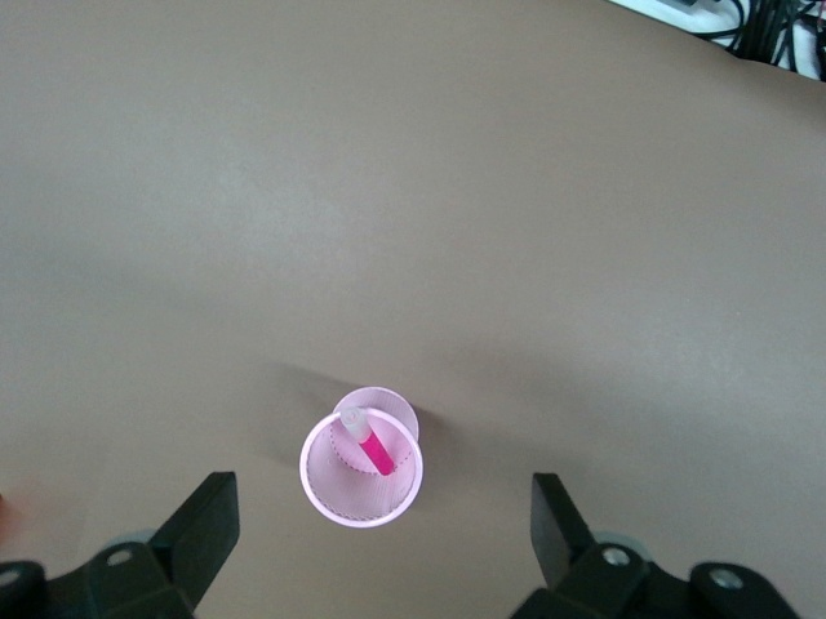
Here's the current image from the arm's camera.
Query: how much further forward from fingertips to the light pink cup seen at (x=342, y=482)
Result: The light pink cup seen at (x=342, y=482) is 246 mm ahead.
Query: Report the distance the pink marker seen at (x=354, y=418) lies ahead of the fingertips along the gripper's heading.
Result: I'd say 181 mm.
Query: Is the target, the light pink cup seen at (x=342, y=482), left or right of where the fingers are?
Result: Pretty sure it's left.
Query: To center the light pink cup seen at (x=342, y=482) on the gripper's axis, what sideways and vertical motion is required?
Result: Aligning the claw with the light pink cup seen at (x=342, y=482) in gripper coordinates takes 52 mm to the left and 101 mm down.
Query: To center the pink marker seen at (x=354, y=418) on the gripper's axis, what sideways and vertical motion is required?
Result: The in-plane displacement from the gripper axis to the pink marker seen at (x=354, y=418) amounts to 33 mm to the left and 26 mm down.
